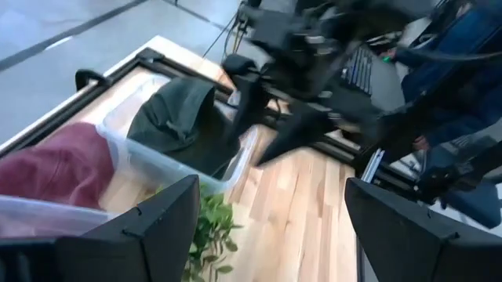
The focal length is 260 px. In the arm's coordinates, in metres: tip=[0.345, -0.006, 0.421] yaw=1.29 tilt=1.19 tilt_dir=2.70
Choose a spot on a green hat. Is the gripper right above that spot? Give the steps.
Green hat: pixel (176, 117)
Where the gripper would land: below the image
Offset right in the image ≈ -0.068 m
Offset up in the image ≈ 0.311 m
Image right, in the arm's axes = (cos(yaw), sin(yaw)) = (cos(1.29), sin(1.29)) = (0.277, 0.961)
Image up, in the arm's axes = (-sin(yaw), cos(yaw)) = (-0.961, 0.277)
Move = offset right × image right + offset up × image up = -0.068 × (0.277, 0.961) + 0.311 × (-0.961, 0.277) = (-0.318, 0.021) m
New position = tip + move = (0.345, -0.006) + (-0.318, 0.021) = (0.027, 0.015) m
Length of the move = √((-0.318)² + 0.021²) = 0.319 m
Lined up (within 0.02 m)? 0.319 ≥ 0.02, so no
